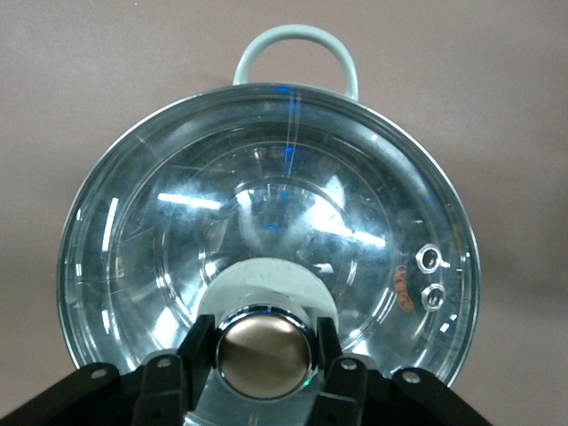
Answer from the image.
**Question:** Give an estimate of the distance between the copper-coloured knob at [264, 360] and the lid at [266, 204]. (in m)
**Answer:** 0.093

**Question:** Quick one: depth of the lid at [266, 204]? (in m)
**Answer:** 0.206

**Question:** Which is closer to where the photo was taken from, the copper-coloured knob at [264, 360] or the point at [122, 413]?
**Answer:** point at [122, 413]

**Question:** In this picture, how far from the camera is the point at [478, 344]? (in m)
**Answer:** 0.345

